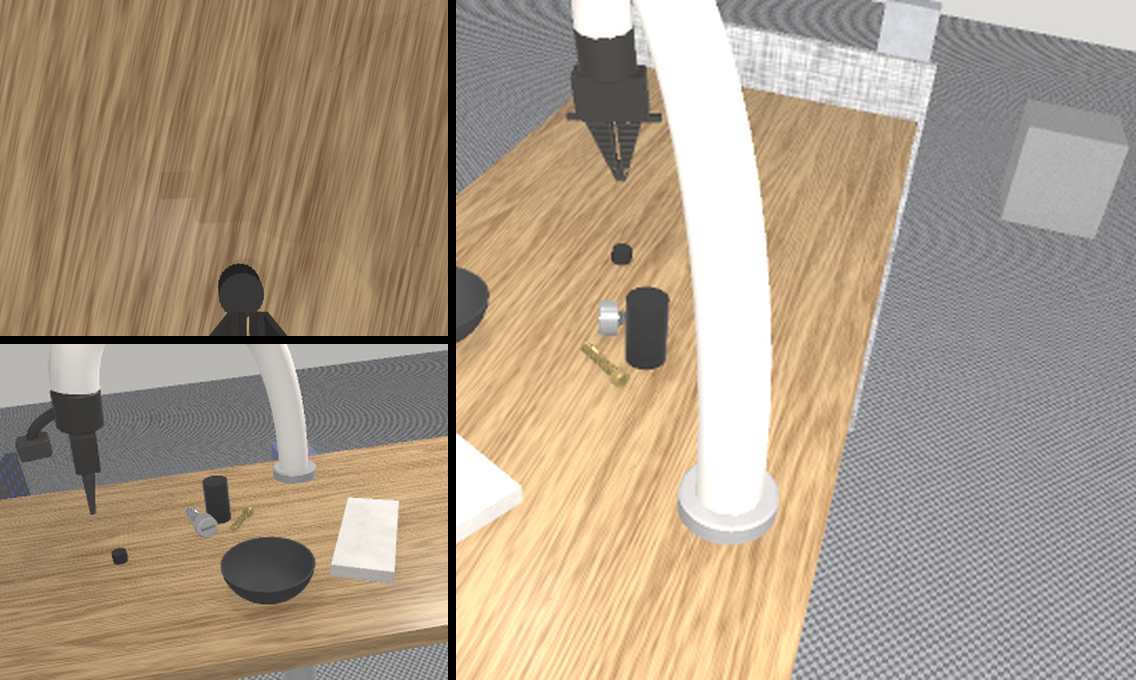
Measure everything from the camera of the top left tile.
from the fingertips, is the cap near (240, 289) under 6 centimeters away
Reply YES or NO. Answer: NO
